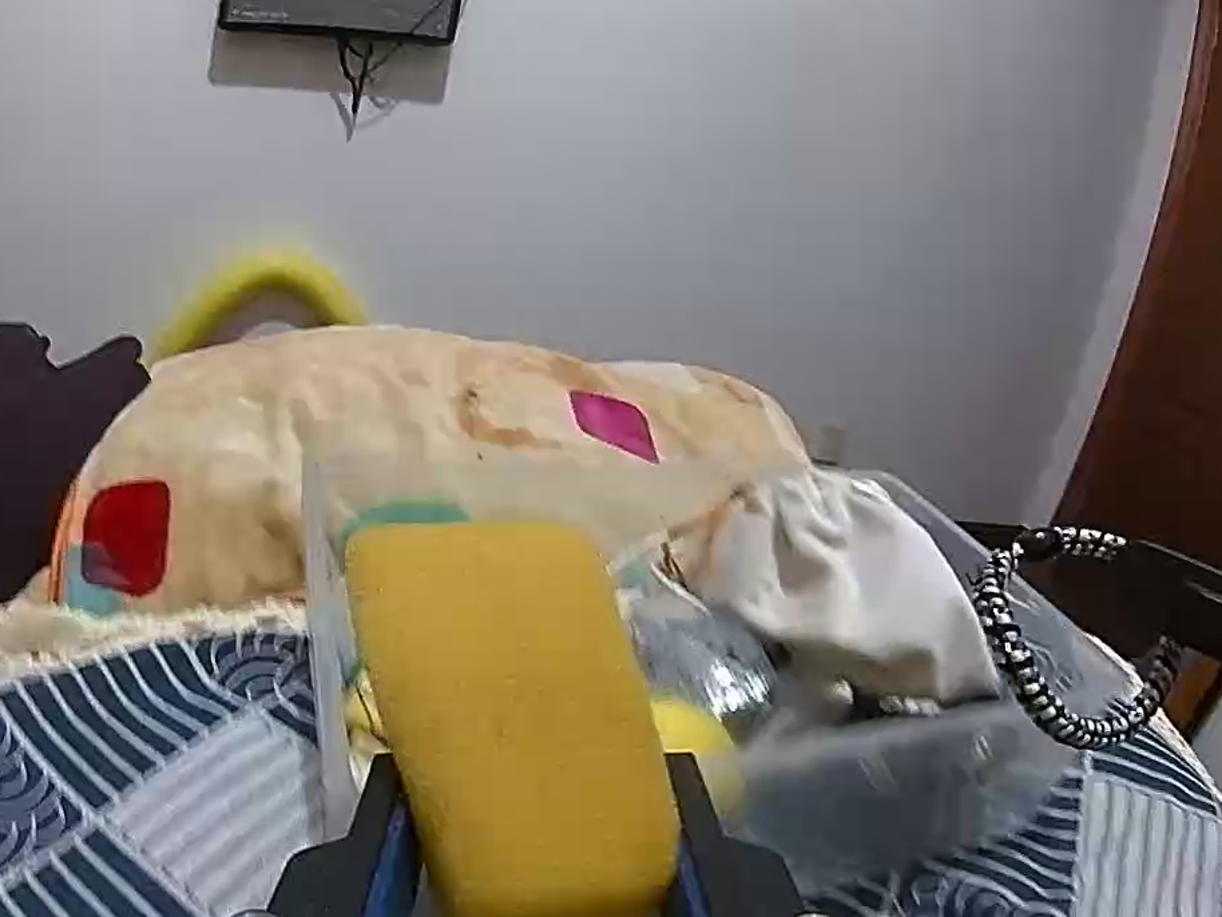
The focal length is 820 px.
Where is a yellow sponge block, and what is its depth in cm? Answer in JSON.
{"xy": [511, 695], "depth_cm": 10.7}
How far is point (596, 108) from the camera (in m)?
1.325
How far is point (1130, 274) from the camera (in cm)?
173.6
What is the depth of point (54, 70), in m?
1.029
